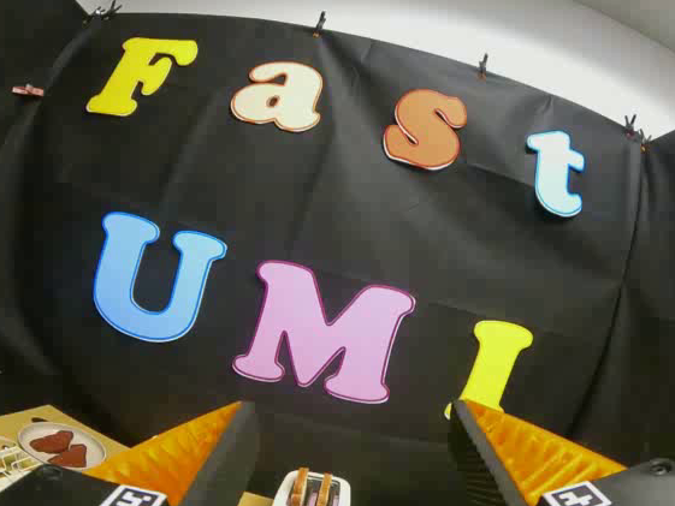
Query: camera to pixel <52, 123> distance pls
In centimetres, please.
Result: 91.4 cm.
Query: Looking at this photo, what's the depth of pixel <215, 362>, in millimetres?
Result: 809 mm.
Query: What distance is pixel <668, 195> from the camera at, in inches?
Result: 34.1 in.
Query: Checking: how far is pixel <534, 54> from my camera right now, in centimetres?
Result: 118.3 cm.
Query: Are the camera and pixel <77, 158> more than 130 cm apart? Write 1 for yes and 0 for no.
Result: 0
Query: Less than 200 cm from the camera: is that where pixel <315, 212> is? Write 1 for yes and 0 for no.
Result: 1
